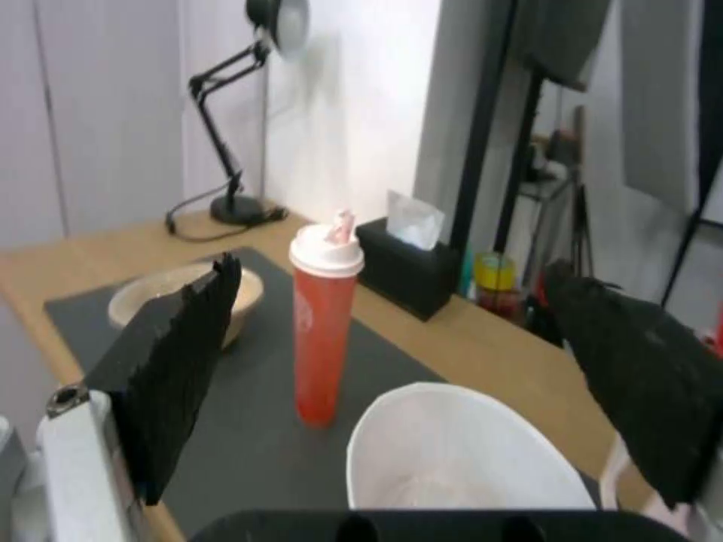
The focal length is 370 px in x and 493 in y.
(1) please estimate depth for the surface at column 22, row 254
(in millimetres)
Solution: 711mm.
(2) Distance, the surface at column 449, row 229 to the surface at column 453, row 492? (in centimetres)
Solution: 74.6cm.
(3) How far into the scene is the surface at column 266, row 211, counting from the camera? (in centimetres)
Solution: 104.2cm.
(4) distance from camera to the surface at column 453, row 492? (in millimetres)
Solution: 438mm.
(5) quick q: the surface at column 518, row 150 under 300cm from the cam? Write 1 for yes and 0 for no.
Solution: 1
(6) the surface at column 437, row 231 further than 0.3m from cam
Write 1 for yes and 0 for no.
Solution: 1
